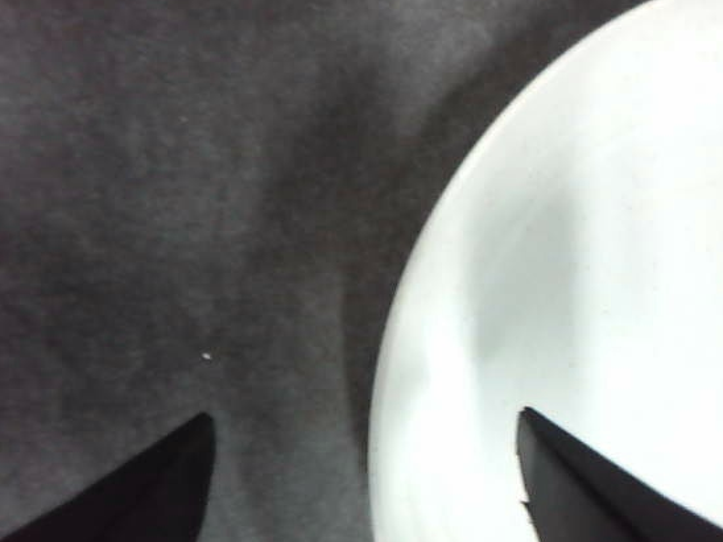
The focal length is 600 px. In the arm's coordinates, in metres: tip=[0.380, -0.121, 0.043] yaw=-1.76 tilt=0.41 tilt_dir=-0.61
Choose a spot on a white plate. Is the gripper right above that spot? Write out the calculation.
White plate: at (622, 298)
Spot straight below the gripper: (372, 428)
Offset right in the picture ≈ 0.062 m
Offset up in the picture ≈ 0.026 m
Picture right, in the arm's axes = (cos(yaw), sin(yaw)) = (cos(-1.76), sin(-1.76)) = (-0.188, -0.982)
Picture up, in the arm's axes = (-sin(yaw), cos(yaw)) = (0.982, -0.188)
Move = offset right · picture right + offset up · picture up = 0.062 · (-0.188, -0.982) + 0.026 · (0.982, -0.188) = (0.014, -0.066) m
Goal = tip + move = (0.380, -0.121) + (0.014, -0.066) = (0.394, -0.187) m
Distance to move = √(0.014² + (-0.066)²) = 0.067 m
Lined up (within 0.02 m)? 0.067 ≥ 0.02, so no
